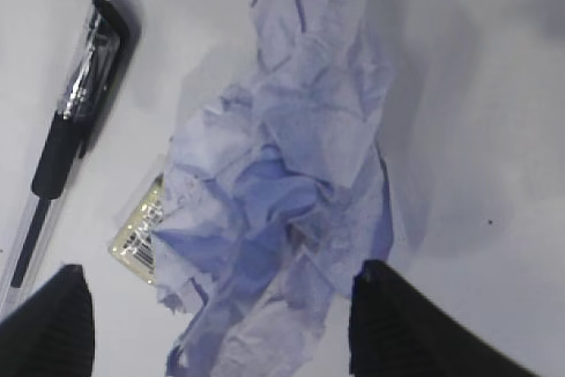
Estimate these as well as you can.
**Question:** If the hand keeps moving straight where it points, how far until the fingertips are level with the pen near (80, 106)?
Options: 23 mm | 69 mm | 40 mm | 13 mm
**Answer:** 69 mm

**Question:** To center the gripper on the pen near (80, 106), go left or right?
Options: left | right
**Answer:** left

**Question:** In the gripper frame, how far must I translate up or down so I'm aligned with the pen near (80, 106)?
**Answer:** 15 mm up

